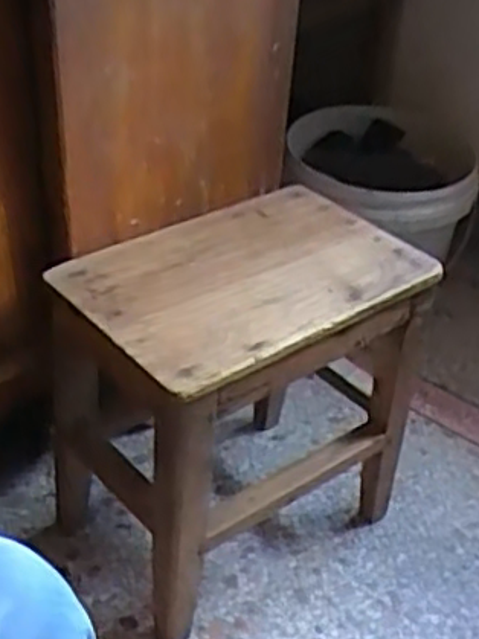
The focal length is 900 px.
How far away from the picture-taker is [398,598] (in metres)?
0.97

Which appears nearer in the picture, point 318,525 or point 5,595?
point 5,595

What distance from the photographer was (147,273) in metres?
0.84

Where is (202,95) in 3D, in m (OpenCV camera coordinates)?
(-0.039, -0.231, 0.960)

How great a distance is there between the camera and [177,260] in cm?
86.4

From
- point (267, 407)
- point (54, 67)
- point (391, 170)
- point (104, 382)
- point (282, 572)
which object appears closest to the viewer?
point (54, 67)

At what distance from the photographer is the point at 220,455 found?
112.3 centimetres

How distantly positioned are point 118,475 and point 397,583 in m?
0.35

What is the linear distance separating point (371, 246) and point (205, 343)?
0.25 metres

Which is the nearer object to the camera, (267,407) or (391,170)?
(267,407)

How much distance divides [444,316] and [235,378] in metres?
0.80

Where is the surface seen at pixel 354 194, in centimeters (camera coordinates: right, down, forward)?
(14.9, -16.0, 118.6)

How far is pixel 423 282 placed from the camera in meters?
0.86

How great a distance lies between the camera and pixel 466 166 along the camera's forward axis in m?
1.24

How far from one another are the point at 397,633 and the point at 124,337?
454 millimetres

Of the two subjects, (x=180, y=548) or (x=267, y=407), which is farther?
(x=267, y=407)

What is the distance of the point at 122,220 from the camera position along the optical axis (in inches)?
34.24

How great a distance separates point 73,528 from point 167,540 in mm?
230

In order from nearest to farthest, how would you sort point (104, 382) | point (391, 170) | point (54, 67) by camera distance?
point (54, 67), point (104, 382), point (391, 170)

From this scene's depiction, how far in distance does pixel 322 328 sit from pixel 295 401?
435 mm

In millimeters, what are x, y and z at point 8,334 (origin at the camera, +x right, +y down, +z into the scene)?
(-221, 15, 858)

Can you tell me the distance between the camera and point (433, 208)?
4.039 feet

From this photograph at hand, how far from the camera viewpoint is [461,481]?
44.52 inches
